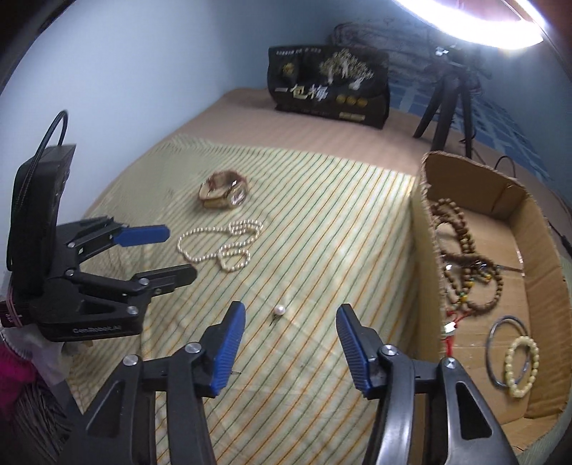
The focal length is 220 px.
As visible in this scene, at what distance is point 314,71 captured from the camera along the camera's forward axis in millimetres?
302

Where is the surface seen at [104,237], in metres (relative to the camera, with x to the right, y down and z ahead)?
(-0.165, -0.010, 0.148)

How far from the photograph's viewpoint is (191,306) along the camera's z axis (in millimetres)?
185

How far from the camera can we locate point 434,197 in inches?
8.05

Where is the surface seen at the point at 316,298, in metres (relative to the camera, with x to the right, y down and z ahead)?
(0.023, 0.040, 0.174)

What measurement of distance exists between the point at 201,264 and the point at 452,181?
0.921 feet

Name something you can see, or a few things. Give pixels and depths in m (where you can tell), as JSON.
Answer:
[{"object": "pale bead bracelet", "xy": [522, 365]}, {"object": "cardboard box", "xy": [425, 250], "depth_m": 0.139}, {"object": "metal bangle", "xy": [495, 333]}, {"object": "pearl necklace", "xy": [247, 225]}, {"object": "single pearl earring", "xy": [280, 310], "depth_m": 0.168}, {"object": "red-strapped watch", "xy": [223, 193]}]

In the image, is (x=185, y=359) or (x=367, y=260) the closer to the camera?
(x=185, y=359)

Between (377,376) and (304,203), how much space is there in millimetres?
196

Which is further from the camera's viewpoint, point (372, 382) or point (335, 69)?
point (335, 69)

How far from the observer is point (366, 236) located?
0.201 m

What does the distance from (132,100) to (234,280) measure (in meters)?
0.480

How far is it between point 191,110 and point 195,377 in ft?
1.997

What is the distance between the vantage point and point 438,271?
0.104 metres

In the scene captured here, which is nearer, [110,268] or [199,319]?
[199,319]

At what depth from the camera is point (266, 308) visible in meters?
0.175

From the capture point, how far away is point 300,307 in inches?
6.77

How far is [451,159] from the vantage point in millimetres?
165
